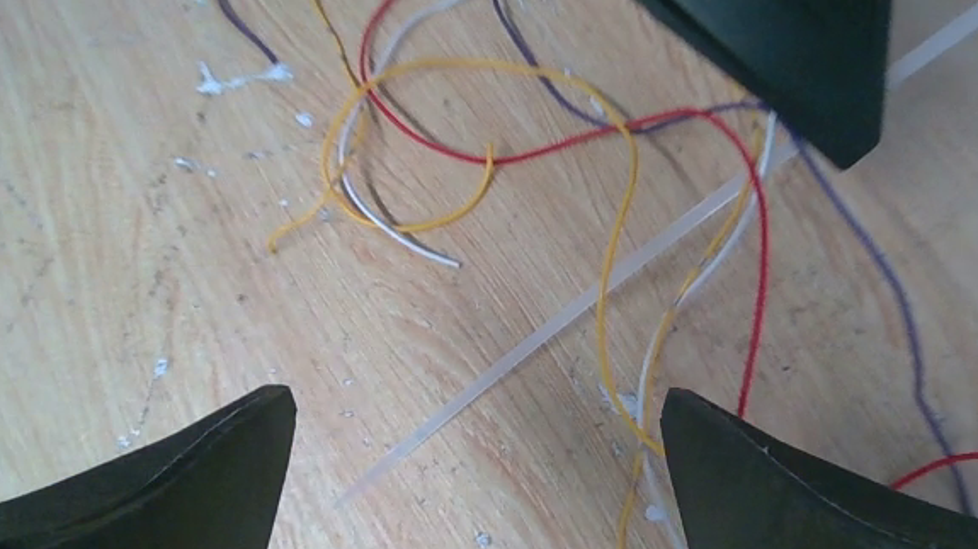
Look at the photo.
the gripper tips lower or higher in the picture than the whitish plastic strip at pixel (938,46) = lower
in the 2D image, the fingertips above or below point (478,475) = above
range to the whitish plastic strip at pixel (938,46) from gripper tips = 0.21 metres
